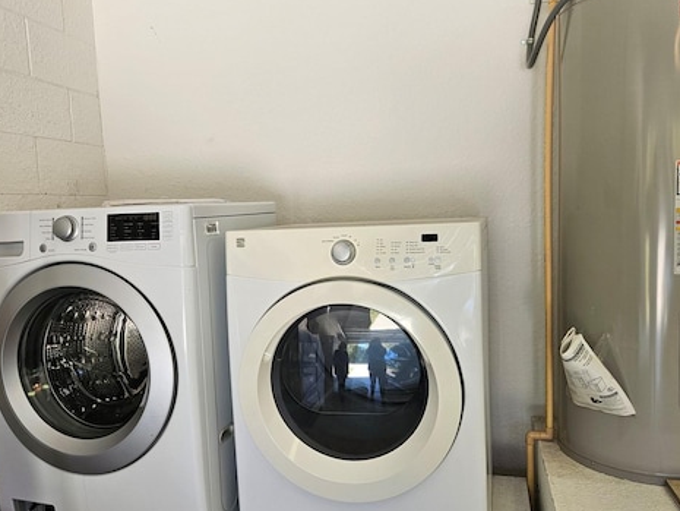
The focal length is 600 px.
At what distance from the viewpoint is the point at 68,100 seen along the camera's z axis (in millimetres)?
2146

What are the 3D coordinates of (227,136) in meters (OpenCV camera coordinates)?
(-0.41, -0.43, 2.21)

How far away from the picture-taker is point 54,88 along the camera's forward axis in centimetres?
208

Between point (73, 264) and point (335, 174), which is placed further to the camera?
point (335, 174)

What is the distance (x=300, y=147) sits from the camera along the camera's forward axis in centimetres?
215

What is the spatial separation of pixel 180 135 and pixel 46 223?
2.74ft

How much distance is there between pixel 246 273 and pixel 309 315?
19cm

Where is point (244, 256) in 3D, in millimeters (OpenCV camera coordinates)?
(-235, 4, 1484)

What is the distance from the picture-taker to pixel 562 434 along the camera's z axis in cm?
167

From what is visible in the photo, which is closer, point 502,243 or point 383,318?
point 383,318

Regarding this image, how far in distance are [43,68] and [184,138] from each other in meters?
0.52

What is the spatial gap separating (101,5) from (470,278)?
1.81 metres

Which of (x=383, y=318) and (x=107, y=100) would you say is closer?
(x=383, y=318)

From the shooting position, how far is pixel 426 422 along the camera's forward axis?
1.43 m

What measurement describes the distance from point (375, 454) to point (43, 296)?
0.93 metres

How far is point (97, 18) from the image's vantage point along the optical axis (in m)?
2.29

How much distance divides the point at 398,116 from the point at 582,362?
1.00m

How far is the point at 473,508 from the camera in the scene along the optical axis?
4.59 ft

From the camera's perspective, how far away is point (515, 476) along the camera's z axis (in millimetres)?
1965

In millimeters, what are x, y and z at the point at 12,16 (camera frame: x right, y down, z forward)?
(-1041, -757, 1910)

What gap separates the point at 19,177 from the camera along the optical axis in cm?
191
